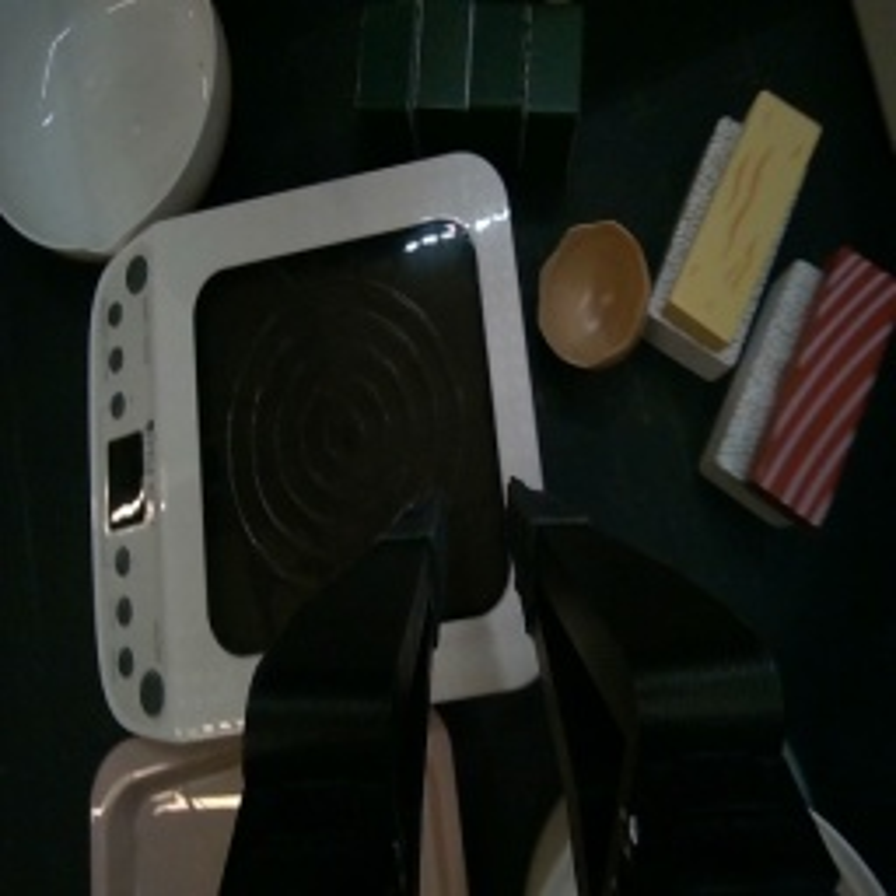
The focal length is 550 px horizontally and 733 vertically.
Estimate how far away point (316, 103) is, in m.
0.28
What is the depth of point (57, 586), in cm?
26.1
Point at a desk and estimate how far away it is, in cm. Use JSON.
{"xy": [631, 106], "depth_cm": 26.5}
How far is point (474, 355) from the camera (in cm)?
22.1
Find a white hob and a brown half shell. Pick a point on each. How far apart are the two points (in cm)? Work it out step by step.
White hob: at (323, 404), depth ~ 22.4 cm
Brown half shell: at (596, 292), depth ~ 23.6 cm
Offset in the image plane ~ 12.0 cm
Depth offset = 23.6 - 22.4 = 1.2 cm
Total distance = sqrt(offset in the image plane**2 + depth offset**2) = sqrt(12.0**2 + 1.2**2) = 12.1 cm
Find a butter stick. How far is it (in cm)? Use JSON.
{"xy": [740, 222], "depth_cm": 21.9}
